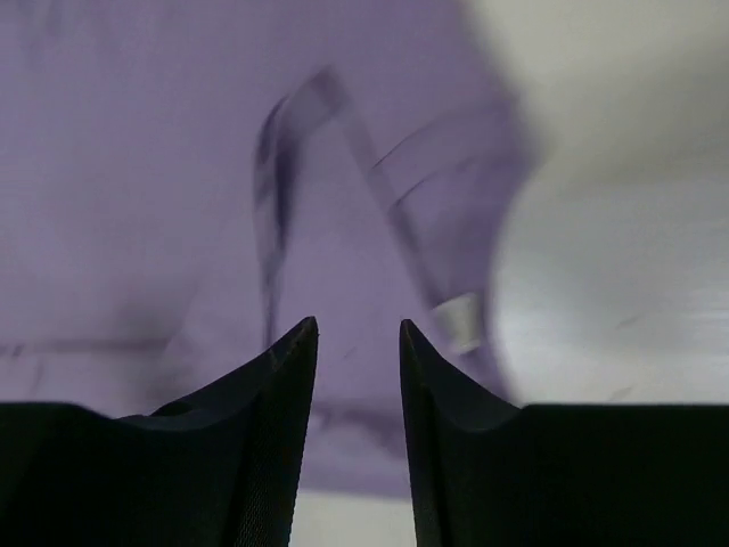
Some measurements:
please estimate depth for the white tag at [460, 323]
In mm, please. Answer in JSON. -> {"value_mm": 211}
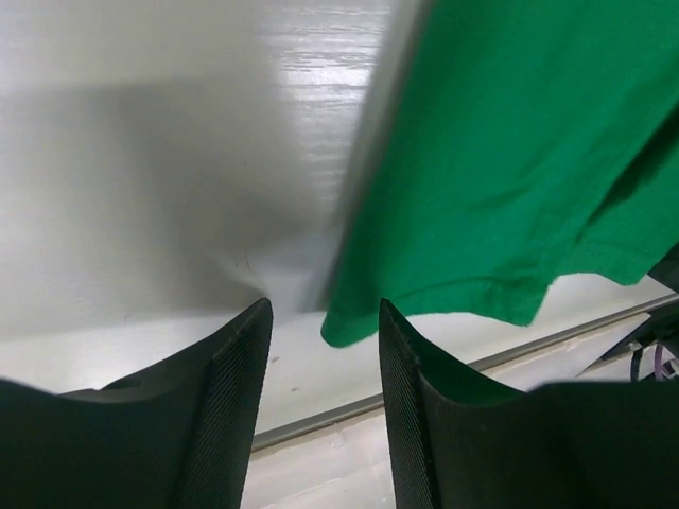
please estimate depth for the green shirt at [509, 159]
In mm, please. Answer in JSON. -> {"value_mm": 137}
